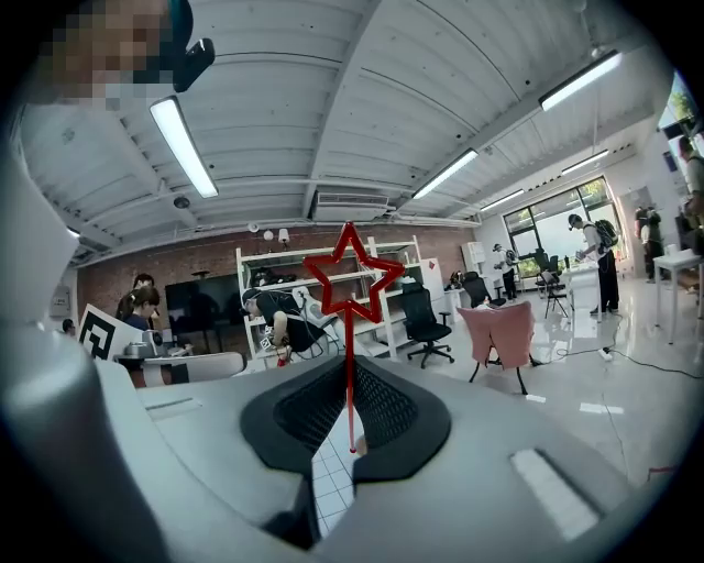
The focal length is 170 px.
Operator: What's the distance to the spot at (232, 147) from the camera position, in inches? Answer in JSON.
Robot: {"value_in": 49.8}
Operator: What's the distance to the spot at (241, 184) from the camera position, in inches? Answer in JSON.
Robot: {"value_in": 62.9}
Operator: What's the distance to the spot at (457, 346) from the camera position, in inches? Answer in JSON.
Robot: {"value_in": 85.9}
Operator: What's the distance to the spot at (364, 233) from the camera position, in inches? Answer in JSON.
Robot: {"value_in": 133.5}
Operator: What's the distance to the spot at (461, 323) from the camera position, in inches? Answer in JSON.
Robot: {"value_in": 120.8}
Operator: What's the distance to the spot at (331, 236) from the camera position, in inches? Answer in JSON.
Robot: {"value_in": 123.0}
